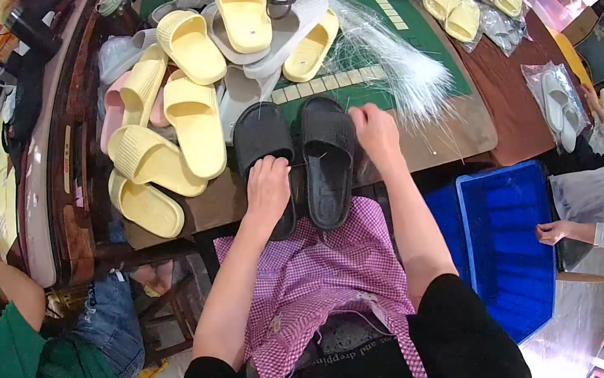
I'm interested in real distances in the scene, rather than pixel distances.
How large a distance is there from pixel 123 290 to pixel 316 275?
543 millimetres

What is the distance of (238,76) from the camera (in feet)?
1.77

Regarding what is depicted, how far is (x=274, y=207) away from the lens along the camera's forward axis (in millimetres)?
418

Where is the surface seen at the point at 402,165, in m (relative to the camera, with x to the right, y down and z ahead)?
(0.163, -0.040, 0.390)

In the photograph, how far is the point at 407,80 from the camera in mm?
521

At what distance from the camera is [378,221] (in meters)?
0.52

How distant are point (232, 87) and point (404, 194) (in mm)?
431

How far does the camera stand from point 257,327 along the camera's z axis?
427 millimetres

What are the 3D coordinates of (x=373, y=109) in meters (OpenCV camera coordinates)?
(0.121, -0.136, 0.406)

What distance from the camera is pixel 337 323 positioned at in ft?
0.96

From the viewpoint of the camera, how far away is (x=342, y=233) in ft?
1.71

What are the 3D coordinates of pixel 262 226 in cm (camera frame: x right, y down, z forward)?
(-6.3, 5.9, 40.3)

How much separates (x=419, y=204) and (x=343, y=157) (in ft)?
0.58

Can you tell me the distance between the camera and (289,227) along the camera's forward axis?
0.49 meters

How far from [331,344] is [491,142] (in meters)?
0.61

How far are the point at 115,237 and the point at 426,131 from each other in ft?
2.54

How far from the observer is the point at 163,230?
0.48 meters

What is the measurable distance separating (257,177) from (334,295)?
0.817 feet
